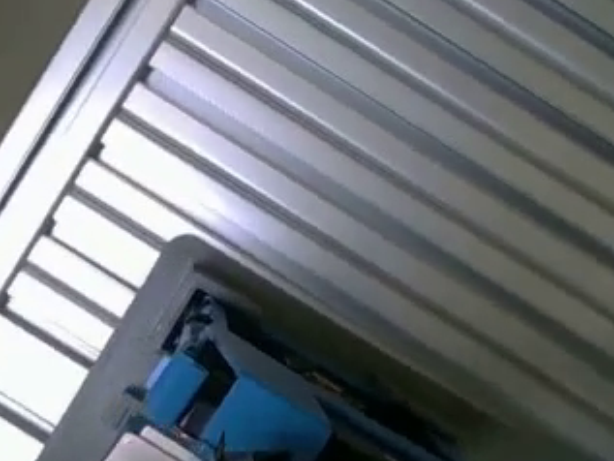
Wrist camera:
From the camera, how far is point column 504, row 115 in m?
0.351 m.
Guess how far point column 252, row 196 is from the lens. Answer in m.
0.337 m.
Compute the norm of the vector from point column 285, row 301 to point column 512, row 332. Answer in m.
0.102 m.
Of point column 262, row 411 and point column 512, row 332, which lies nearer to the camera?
Point column 262, row 411.
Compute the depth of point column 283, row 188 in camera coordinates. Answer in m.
0.338 m.
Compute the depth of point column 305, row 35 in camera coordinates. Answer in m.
0.339 m.
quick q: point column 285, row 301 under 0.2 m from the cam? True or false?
False.
